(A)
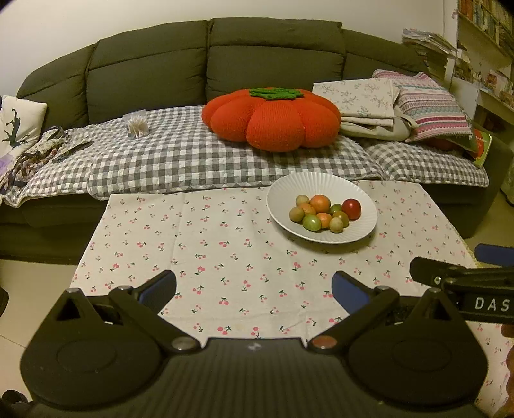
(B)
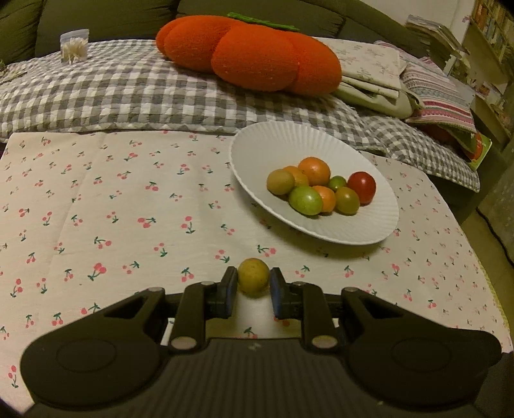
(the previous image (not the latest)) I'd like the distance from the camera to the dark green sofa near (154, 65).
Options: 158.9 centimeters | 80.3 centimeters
80.3 centimeters

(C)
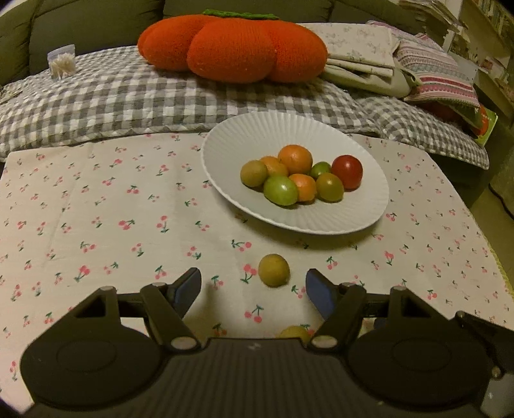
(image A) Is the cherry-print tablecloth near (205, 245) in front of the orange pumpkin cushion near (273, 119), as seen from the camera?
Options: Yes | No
Yes

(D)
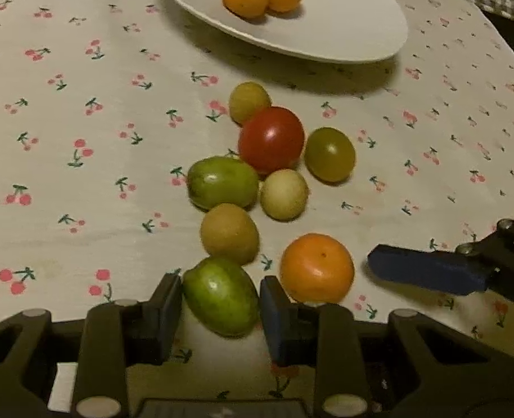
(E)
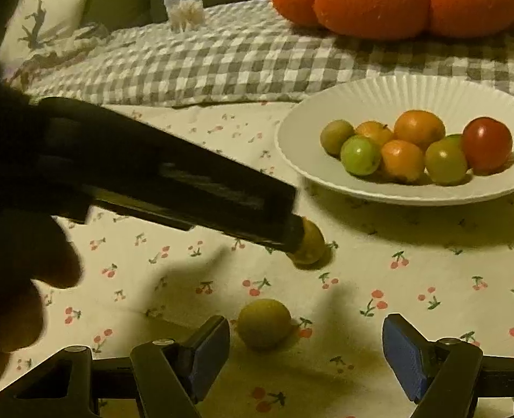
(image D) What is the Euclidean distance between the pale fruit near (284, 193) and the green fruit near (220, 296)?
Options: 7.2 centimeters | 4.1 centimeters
7.2 centimeters

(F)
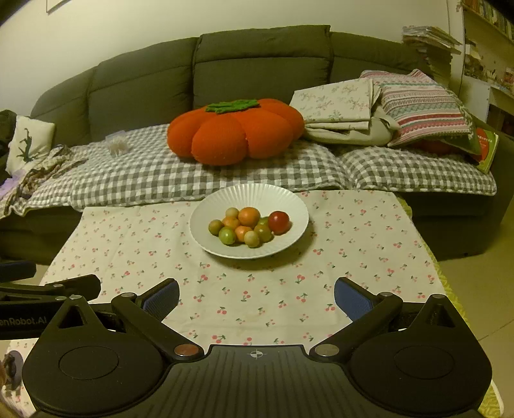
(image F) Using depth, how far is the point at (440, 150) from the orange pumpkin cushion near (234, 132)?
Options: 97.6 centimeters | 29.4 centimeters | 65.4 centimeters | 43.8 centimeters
65.4 centimeters

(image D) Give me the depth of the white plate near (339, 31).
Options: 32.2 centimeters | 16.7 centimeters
32.2 centimeters

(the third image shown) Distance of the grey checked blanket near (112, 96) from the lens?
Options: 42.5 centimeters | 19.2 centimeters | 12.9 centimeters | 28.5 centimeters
28.5 centimeters

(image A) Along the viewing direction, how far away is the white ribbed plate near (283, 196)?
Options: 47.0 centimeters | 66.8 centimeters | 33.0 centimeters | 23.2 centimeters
47.0 centimeters

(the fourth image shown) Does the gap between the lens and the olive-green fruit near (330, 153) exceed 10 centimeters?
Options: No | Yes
Yes

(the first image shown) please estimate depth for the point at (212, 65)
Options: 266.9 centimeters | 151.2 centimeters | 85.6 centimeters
85.6 centimeters

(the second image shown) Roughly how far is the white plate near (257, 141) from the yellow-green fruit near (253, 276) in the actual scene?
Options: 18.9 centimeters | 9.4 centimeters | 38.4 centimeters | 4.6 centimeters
18.9 centimeters

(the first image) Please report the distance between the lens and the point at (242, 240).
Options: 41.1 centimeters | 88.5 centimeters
41.1 centimeters

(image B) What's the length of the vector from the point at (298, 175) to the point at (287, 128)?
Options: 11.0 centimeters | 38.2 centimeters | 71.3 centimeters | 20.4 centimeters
11.0 centimeters

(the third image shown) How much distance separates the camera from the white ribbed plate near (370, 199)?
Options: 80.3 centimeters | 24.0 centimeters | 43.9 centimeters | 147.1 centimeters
24.0 centimeters

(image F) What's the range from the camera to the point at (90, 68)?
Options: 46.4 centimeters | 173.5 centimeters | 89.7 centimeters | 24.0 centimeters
89.7 centimeters

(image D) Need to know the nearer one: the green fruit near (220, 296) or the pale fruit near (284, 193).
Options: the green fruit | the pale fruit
the green fruit

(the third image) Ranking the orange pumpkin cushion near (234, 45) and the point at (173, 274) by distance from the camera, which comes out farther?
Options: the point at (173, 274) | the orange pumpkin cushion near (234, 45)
the orange pumpkin cushion near (234, 45)

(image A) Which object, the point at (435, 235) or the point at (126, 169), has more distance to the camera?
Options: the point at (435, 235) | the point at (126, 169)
the point at (126, 169)

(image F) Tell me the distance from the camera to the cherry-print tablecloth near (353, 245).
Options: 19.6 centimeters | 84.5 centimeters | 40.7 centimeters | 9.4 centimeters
40.7 centimeters

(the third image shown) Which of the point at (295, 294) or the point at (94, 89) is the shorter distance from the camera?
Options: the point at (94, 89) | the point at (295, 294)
the point at (295, 294)

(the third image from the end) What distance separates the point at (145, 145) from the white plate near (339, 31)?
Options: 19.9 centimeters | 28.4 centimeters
19.9 centimeters

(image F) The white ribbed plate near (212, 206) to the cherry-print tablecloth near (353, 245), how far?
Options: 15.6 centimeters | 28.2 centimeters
28.2 centimeters

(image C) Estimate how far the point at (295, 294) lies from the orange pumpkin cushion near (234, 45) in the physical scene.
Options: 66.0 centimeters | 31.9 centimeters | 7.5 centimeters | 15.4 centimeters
31.9 centimeters

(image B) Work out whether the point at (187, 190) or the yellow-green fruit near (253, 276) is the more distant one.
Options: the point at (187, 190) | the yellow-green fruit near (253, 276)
the point at (187, 190)

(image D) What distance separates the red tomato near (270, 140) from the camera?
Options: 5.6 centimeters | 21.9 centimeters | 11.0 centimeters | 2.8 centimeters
21.9 centimeters

